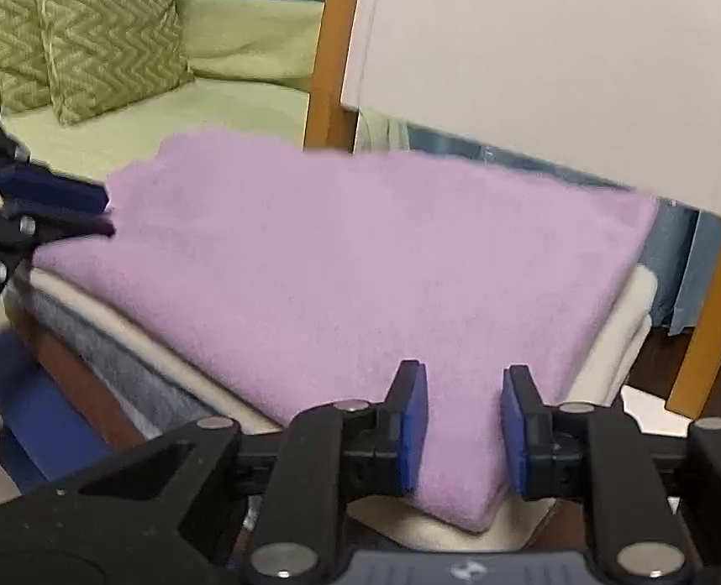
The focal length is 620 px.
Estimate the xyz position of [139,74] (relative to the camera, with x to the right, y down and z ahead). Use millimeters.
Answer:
(-422, -389, 1078)

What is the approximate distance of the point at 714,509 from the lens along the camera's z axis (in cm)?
6.9

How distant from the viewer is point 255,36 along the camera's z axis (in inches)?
46.36

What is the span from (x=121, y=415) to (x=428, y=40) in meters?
0.396

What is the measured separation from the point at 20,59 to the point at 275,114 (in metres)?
0.481

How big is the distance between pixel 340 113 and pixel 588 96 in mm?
240

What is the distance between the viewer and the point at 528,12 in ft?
1.392

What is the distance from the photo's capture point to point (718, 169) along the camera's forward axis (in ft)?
1.182

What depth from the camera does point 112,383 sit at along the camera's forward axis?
0.705ft

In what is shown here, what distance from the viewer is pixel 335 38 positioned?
1.795 ft

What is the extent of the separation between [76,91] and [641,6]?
879mm

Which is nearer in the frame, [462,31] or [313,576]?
[313,576]

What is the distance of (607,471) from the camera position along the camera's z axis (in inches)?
3.00

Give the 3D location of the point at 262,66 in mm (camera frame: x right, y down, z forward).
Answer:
(-203, -438, 1190)

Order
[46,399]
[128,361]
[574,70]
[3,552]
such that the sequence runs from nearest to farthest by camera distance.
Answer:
[3,552]
[128,361]
[46,399]
[574,70]

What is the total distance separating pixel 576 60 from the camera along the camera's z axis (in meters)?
0.410

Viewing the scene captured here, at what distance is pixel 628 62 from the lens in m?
0.385

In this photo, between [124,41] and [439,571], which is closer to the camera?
[439,571]

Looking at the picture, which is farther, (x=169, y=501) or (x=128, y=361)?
(x=128, y=361)

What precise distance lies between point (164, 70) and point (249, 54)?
175 mm

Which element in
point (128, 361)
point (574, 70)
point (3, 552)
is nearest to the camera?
point (3, 552)

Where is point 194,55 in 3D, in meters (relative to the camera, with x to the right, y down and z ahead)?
(-0.362, -0.484, 1.239)

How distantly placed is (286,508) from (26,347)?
26.2 cm
